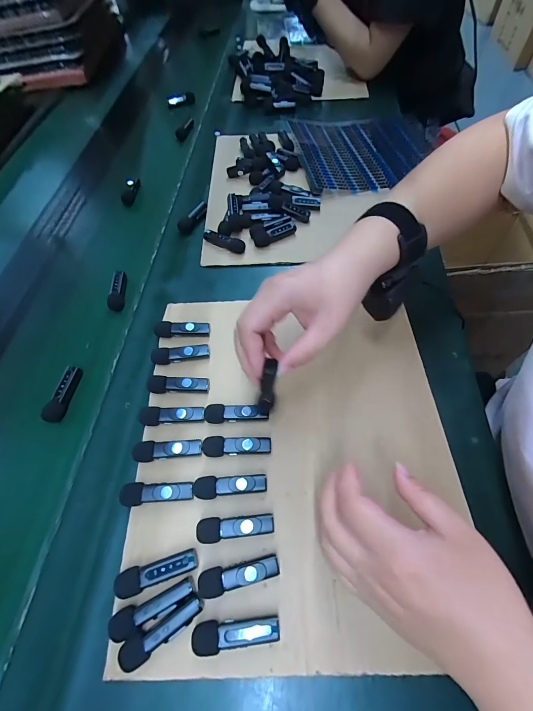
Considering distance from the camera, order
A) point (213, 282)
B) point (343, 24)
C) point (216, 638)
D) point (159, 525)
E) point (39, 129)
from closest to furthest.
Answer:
1. point (216, 638)
2. point (159, 525)
3. point (213, 282)
4. point (343, 24)
5. point (39, 129)

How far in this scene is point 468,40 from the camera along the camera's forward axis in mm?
719

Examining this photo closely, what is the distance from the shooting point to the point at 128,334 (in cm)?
39.4

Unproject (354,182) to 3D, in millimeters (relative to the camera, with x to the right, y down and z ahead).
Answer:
(145, -284, 517)

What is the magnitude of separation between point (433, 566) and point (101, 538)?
26.1 cm

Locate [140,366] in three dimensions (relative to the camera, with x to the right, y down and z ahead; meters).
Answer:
(-0.143, 0.013, 0.358)

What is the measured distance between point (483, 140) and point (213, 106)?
59.7 cm

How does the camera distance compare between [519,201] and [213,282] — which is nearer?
[519,201]

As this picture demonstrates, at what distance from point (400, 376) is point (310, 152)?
0.422 metres

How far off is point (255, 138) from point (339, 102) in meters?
0.233

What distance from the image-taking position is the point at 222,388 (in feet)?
1.114

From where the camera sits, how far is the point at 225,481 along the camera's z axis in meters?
0.284

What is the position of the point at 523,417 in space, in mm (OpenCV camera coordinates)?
(203, 49, 248)

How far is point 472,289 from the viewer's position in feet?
1.860

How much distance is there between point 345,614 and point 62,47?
47.05 inches

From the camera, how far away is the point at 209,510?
0.910 feet

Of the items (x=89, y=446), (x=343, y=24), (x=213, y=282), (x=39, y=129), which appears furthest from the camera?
(x=39, y=129)

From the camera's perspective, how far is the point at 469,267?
529 millimetres

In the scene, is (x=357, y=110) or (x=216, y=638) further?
(x=357, y=110)

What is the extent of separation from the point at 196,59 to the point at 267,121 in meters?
0.683

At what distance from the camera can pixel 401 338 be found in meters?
0.365

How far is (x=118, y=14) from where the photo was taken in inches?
41.68

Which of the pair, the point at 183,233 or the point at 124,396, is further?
the point at 183,233
